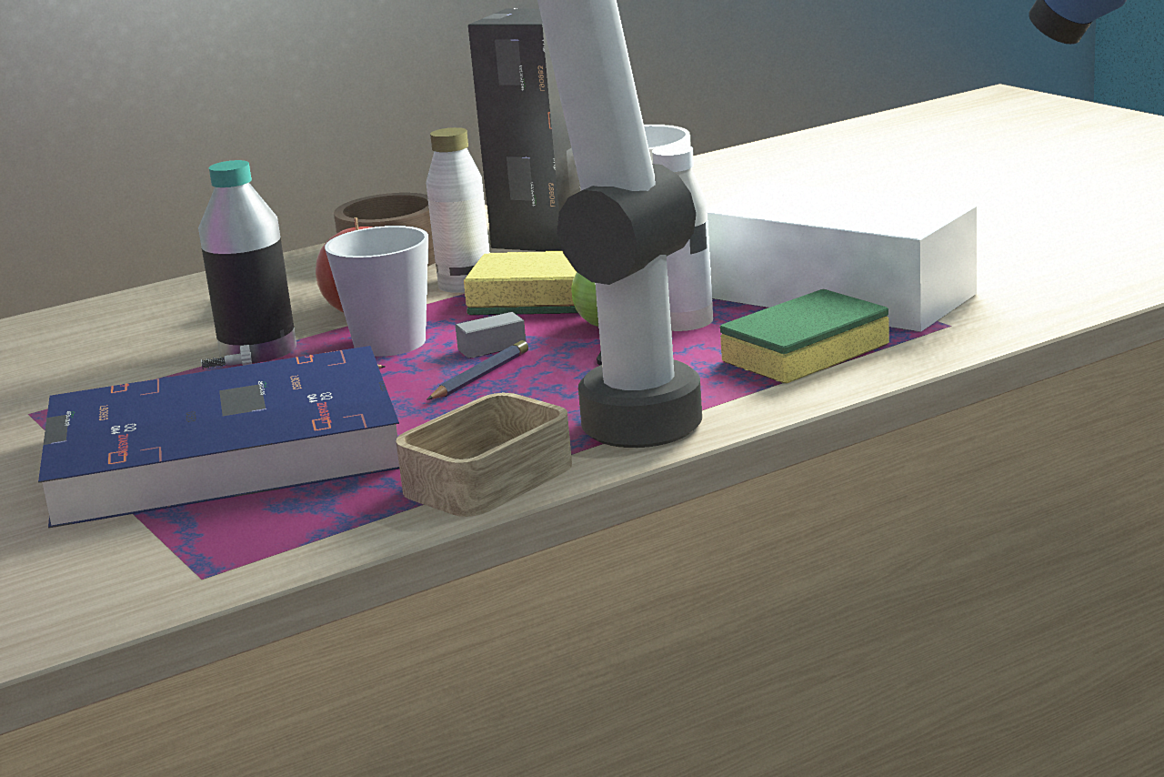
From the lens, the box near (520, 131) is about 1.53 meters away.
Of the spot at (41, 175) and the bottle near (455, 208), the one nearer the lens is the bottle near (455, 208).
By my estimate, the spot at (368, 402) is 1.17 meters from the camera.
